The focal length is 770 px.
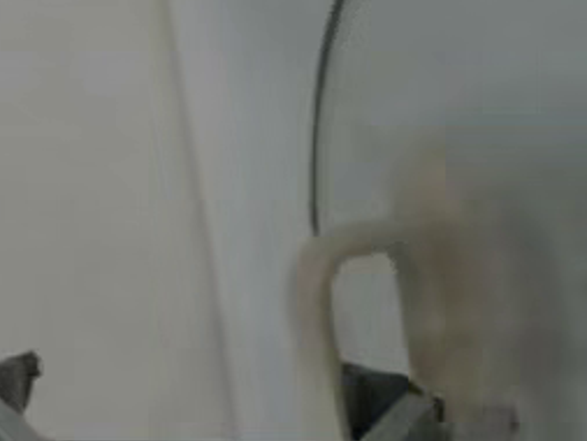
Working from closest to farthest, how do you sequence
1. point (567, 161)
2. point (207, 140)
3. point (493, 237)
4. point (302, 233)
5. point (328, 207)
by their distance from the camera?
point (567, 161), point (493, 237), point (328, 207), point (302, 233), point (207, 140)

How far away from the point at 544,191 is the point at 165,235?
1.191 ft

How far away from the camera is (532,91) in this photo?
222 mm

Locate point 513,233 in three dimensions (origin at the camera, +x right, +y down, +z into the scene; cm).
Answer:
(6.8, 0.4, 25.8)

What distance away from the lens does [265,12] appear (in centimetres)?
37.5

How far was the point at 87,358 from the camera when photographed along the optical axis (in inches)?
21.17

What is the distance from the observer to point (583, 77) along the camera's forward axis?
206 millimetres

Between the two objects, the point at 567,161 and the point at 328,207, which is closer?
the point at 567,161

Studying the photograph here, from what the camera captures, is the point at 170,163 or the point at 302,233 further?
the point at 170,163

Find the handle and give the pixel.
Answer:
[428, 277]

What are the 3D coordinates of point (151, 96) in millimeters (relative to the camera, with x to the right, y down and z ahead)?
(-104, -90, 544)

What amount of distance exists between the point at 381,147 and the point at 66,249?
0.996ft

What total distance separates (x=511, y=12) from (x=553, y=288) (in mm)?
78

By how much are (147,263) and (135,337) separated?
54mm

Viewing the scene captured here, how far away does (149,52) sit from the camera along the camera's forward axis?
54.2 cm

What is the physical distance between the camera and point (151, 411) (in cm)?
55.5

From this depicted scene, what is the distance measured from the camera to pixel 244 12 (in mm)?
401

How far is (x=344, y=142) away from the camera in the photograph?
1.083ft
